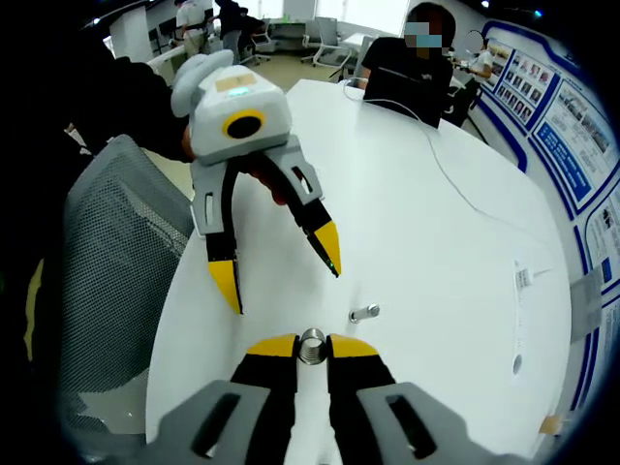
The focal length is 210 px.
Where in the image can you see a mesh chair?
(117, 243)

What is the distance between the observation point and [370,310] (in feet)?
0.537

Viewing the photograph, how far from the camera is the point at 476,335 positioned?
0.207m

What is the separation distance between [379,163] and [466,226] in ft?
0.644

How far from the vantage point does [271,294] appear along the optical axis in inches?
8.64

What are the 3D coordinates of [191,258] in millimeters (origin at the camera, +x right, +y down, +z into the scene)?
(-157, 24, 229)

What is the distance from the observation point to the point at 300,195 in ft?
0.539

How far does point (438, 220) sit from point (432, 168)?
0.440 ft

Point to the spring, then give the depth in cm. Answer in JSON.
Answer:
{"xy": [310, 345], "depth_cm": 11.4}

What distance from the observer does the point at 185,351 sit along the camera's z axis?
17.7 cm

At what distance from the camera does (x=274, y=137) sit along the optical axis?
14.0 cm

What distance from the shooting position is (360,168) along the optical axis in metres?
0.319

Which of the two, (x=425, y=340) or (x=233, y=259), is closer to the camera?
(x=233, y=259)

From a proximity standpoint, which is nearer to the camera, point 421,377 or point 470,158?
point 421,377

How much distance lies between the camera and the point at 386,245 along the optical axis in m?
0.259

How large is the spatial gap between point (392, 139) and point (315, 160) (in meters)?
0.194

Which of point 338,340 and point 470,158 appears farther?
point 470,158

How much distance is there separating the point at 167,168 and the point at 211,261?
5.824ft

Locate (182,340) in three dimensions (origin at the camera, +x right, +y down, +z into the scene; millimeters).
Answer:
(-154, 119, 183)

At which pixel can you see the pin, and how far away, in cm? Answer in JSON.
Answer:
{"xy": [365, 312], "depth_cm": 16.9}
